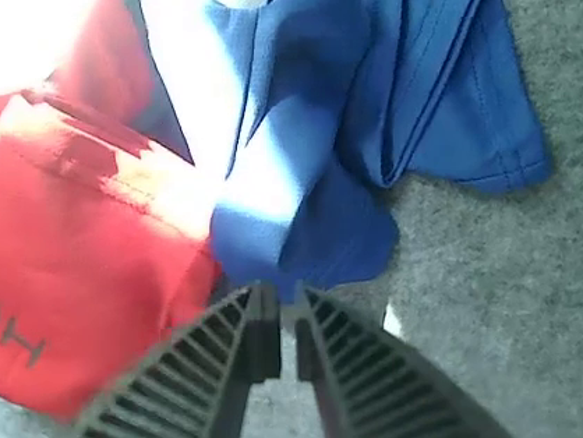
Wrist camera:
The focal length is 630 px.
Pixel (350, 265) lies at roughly 10 in from the camera.
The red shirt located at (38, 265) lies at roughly 9 in from the camera.
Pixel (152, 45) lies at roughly 9 in from the camera.
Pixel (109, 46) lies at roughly 9 in from the camera.
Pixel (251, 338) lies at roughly 5 in from the camera.
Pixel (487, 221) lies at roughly 10 in from the camera.
